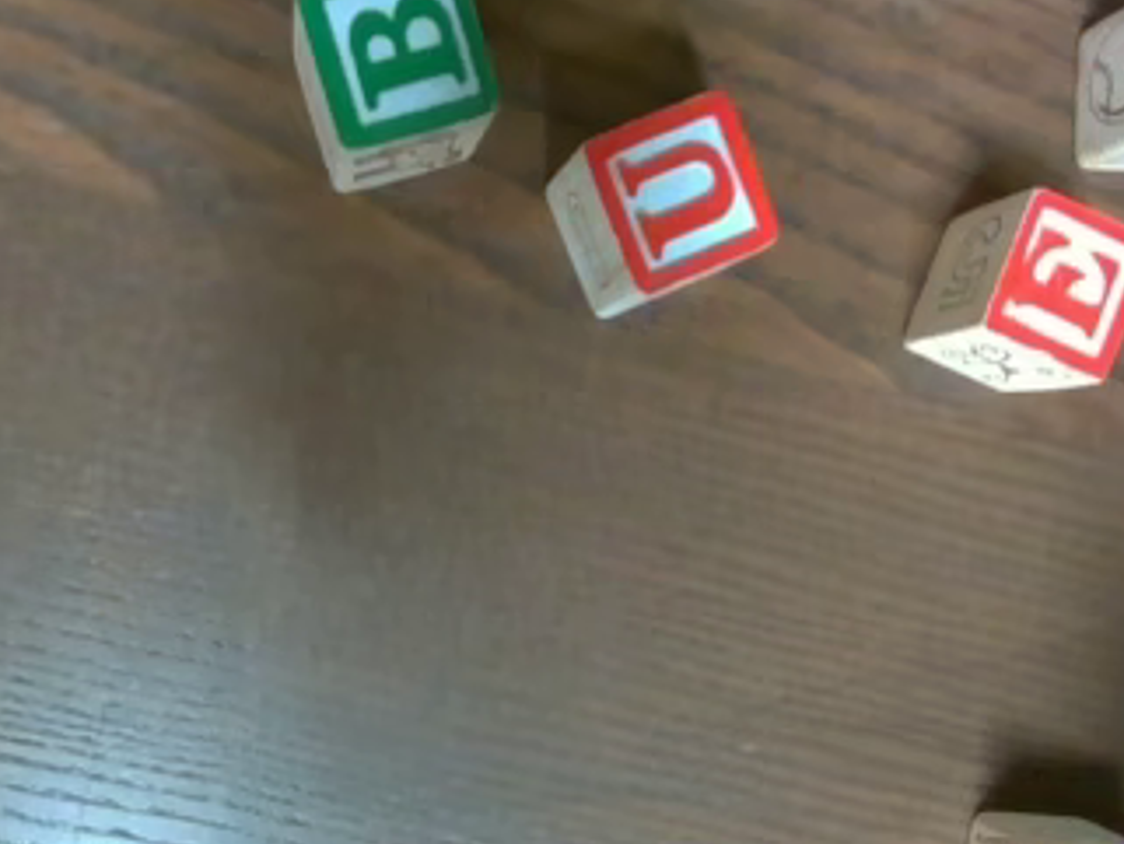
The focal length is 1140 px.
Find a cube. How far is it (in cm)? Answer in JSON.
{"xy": [393, 54], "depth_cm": 20.0}
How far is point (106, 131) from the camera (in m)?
0.224
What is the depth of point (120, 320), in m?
0.227
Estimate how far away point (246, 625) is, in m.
0.235
